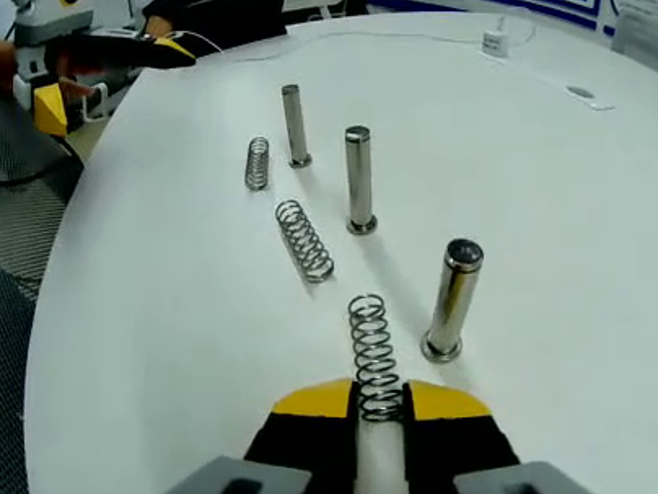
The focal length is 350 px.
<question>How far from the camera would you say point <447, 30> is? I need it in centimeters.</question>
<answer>Approx. 59.2 centimeters.</answer>
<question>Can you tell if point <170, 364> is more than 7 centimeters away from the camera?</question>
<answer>Yes.</answer>
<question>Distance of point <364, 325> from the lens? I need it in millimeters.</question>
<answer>Approx. 146 millimeters.</answer>
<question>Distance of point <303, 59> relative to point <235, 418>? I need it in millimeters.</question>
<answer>Approx. 486 millimeters.</answer>
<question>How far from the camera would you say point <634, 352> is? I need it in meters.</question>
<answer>Approx. 0.107 meters.</answer>
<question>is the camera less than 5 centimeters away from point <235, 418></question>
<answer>No.</answer>
